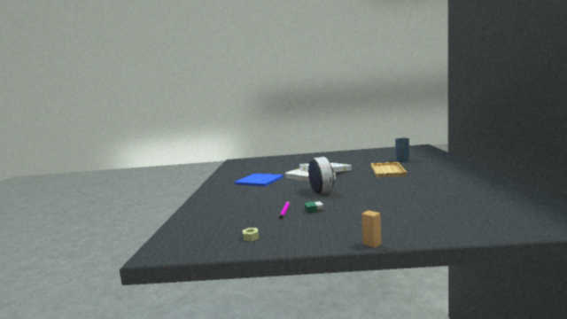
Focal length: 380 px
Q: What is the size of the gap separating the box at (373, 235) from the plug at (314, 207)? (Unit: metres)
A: 0.174
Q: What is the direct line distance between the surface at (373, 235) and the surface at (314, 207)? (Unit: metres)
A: 0.201
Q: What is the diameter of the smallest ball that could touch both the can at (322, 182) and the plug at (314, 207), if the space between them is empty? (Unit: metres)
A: 0.076
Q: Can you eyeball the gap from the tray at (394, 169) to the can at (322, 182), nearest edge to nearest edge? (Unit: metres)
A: 0.164
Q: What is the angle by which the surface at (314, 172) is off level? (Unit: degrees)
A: 89
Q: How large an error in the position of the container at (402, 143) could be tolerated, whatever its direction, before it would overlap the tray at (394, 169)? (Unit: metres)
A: 0.043
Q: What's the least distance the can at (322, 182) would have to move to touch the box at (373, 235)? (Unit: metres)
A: 0.263
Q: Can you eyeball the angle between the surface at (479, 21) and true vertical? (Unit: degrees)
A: 0
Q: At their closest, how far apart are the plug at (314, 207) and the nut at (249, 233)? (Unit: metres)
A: 0.136
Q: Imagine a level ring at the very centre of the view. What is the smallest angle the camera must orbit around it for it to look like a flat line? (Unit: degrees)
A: 11
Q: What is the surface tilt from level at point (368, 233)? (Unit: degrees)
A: 90
